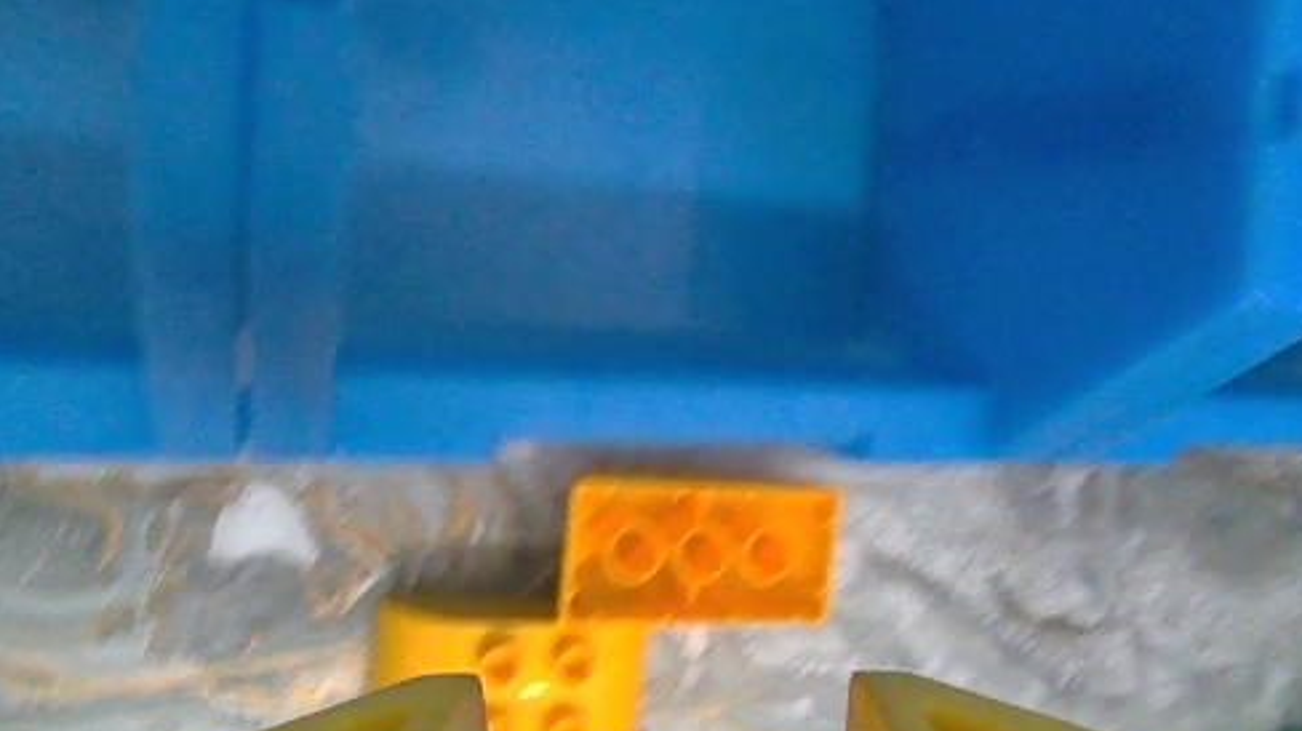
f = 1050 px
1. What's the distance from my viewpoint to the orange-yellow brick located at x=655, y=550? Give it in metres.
0.228 metres
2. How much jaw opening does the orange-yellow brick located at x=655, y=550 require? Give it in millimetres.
31 millimetres
